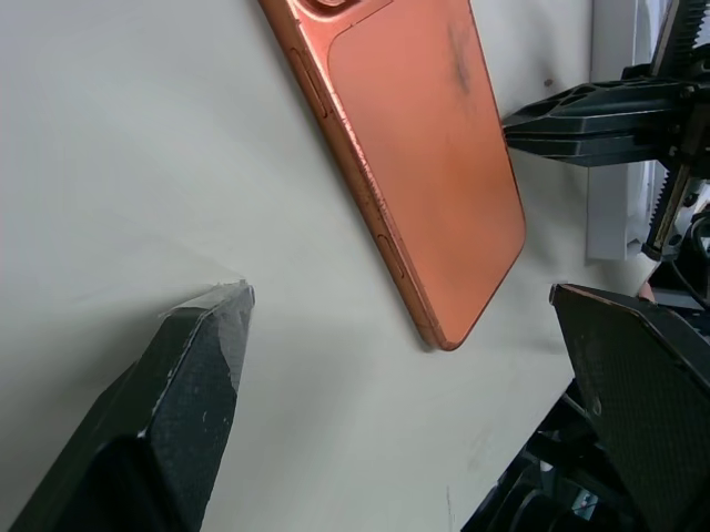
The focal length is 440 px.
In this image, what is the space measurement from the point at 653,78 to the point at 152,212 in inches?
7.62

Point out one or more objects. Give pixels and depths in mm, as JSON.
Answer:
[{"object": "phone", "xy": [427, 166], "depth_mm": 133}]

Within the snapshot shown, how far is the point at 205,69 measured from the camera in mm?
92

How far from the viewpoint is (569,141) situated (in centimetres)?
15.7

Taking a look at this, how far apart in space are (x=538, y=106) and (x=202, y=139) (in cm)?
13.4

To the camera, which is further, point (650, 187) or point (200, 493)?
point (650, 187)

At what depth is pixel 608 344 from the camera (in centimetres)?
8.0

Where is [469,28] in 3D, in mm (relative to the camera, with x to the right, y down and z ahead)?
(37, -77, 139)

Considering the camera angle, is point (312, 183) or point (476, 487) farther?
point (476, 487)

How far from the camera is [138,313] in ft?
0.297

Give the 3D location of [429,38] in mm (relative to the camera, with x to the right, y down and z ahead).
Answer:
(21, -67, 126)

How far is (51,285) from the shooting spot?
0.080 meters

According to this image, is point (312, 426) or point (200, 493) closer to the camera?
point (200, 493)

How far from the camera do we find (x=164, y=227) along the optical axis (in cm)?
9.1

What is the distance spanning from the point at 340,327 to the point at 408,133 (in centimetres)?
5.9

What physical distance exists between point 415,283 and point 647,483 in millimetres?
81

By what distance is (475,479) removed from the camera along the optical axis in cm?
19.8

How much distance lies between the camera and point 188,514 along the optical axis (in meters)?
0.066
